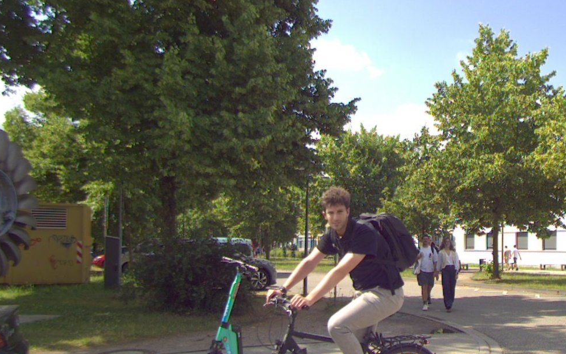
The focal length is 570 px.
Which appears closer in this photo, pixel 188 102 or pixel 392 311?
pixel 392 311

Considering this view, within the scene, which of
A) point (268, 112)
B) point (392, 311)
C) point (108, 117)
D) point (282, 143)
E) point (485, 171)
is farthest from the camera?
point (485, 171)

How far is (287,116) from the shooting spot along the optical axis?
1190cm

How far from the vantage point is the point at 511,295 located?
14.8 m

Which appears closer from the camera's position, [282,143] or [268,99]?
[268,99]

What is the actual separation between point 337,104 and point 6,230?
280 inches

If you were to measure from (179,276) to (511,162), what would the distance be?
41.8 feet

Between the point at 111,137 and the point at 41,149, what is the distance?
67.5ft

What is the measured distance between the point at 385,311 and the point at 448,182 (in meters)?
19.6

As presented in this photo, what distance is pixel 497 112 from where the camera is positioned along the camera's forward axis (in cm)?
1981

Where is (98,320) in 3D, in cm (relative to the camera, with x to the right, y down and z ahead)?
(-298, 228, 982)

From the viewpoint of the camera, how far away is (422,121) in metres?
22.6

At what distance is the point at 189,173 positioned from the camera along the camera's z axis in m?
10.8

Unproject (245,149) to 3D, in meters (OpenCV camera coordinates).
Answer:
(-0.65, -0.46, 10.85)

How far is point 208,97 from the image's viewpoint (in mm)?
11821

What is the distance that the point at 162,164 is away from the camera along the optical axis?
1247 cm

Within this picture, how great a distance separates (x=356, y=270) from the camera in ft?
11.9

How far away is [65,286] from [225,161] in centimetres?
847

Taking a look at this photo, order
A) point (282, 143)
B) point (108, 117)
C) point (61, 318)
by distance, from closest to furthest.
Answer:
point (61, 318) → point (108, 117) → point (282, 143)

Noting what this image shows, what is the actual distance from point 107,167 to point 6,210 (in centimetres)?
251

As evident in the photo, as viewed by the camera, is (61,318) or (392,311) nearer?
(392,311)

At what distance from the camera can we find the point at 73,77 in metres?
11.6

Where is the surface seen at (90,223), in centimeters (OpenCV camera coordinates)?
(-770, 190, 2483)
